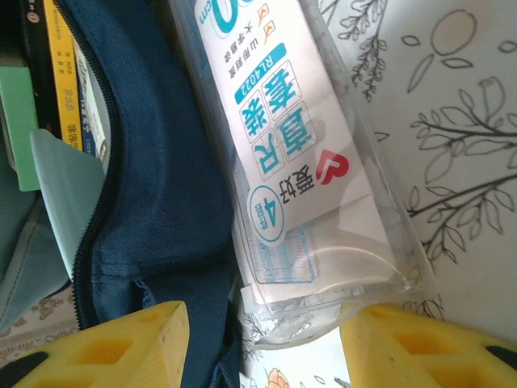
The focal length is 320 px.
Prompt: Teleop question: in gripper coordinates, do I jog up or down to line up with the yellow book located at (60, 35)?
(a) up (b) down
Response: a

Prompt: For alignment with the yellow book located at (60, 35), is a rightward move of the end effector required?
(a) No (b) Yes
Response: a

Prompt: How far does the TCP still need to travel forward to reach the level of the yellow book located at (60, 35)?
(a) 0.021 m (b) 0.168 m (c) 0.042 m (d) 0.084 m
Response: b

